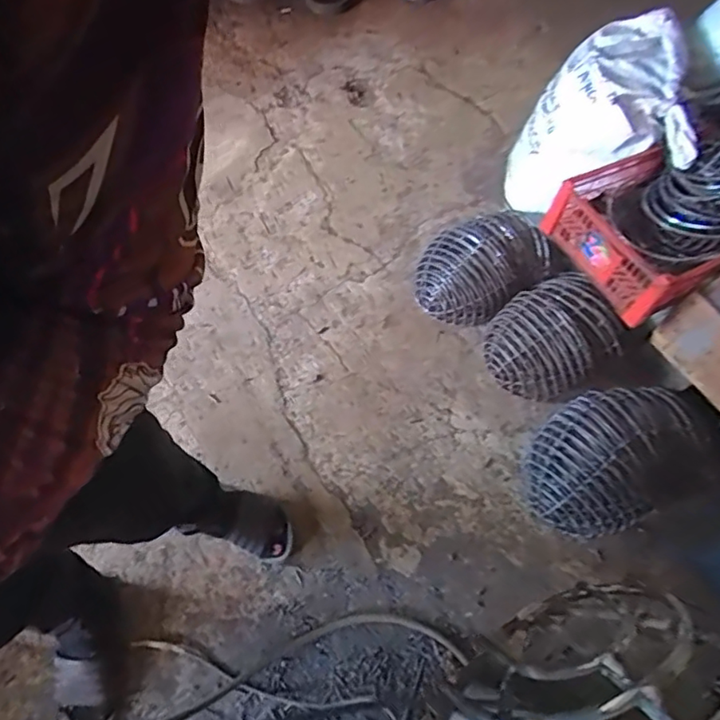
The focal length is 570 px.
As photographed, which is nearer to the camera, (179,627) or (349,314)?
(179,627)

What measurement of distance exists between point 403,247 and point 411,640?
896 millimetres

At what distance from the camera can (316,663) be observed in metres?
1.07

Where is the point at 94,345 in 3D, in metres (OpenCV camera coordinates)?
(-0.128, -0.007, 0.268)

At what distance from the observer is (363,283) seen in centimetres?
142.0

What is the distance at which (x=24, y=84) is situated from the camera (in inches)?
6.22

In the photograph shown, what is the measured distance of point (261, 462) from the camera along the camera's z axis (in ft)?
4.01

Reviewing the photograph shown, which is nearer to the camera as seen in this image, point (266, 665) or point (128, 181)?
point (128, 181)

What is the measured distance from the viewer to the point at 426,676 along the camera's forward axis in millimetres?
1055

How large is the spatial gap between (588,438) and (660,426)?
0.18 metres

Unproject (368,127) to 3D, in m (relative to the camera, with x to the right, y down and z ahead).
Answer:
(0.024, -0.671, 1.628)

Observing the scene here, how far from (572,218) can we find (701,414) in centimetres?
48.3

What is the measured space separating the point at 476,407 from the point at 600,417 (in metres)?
0.25

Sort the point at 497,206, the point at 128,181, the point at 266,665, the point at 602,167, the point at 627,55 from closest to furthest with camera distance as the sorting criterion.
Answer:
the point at 128,181, the point at 266,665, the point at 627,55, the point at 602,167, the point at 497,206

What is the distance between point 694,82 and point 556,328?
54.0cm

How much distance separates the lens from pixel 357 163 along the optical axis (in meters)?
1.59

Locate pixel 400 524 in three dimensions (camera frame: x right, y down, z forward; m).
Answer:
(0.080, 0.331, 1.188)

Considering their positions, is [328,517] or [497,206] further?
[497,206]

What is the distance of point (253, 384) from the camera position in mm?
1293

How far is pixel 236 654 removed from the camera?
3.504ft

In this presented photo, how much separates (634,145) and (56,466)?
136.0cm

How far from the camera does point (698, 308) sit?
1162 mm

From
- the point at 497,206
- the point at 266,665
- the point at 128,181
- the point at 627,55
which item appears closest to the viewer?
the point at 128,181
